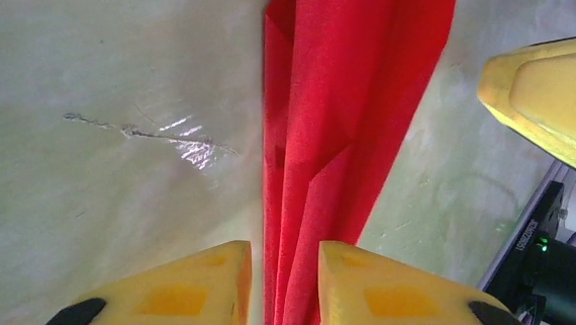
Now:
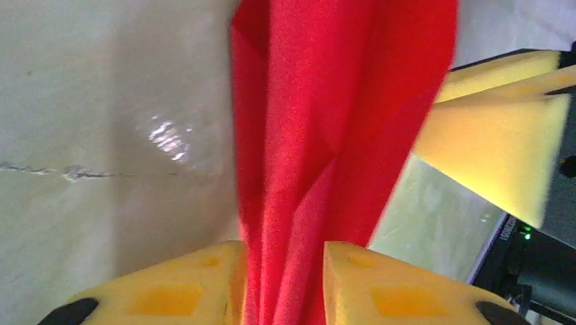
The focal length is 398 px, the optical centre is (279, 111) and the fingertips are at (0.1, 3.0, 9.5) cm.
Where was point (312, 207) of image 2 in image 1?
[327, 187]
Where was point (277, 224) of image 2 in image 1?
[294, 201]
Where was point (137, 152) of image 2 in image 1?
[181, 118]
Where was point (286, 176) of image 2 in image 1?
[304, 155]
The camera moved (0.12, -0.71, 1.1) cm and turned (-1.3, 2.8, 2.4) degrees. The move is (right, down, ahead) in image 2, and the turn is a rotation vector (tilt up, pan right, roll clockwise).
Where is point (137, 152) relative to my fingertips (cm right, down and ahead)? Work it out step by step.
Same point in image 1: (181, 118)
Lens distortion: small
With the camera's turn undone = (181, 118) rotated by (1.3, -2.8, -2.4) degrees = (160, 114)
Shift in y = 114 - 152 = -38 px
Pixels from centre = 114 - 111 = 3 px
Depth = (focal length * move down - pixels from centre * move ahead) / shift = (398 * (-0.71) - 3 * 1.1) / (-38) = (-282.58 - 3.3) / (-38) = -285.88 / (-38) = 7.5 cm
Right of the camera = (x - centre x) * depth / focal length = (137 - 279) * 7.5 / 398 = -2.7 cm
Down from the camera = (y - centre y) * depth / focal length = (152 - 111) * 7.5 / 398 = 0.8 cm
From the fingertips = (right, down, depth) - fingertips = (-2.7, 0.8, 7.5) - (0.1, 3.0, 9.5) = (-2.8, -2.2, -2.0) cm
Would closing now pinch that exact spot? no
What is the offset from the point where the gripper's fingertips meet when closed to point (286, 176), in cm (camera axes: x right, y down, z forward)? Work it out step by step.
Same point in image 1: (304, 155)
Lens distortion: small
With the camera's turn undone = (304, 155) rotated by (1.3, -2.8, -2.4) degrees = (286, 145)
Shift in y = 145 - 176 = -31 px
Pixels from centre = 145 - 111 = 34 px
Depth = (focal length * move down - pixels from centre * move ahead) / shift = (398 * (-0.71) - 34 * 1.1) / (-31) = (-282.58 - 37.4) / (-31) = -319.98 / (-31) = 10.3 cm
Right of the camera = (x - centre x) * depth / focal length = (286 - 279) * 10.3 / 398 = 0.2 cm
Down from the camera = (y - centre y) * depth / focal length = (176 - 111) * 10.3 / 398 = 1.7 cm
From the fingertips = (right, down, depth) - fingertips = (0.2, 1.7, 10.3) - (0.1, 3.0, 9.5) = (0.1, -1.3, 0.8) cm
Would closing now pinch that exact spot? maybe
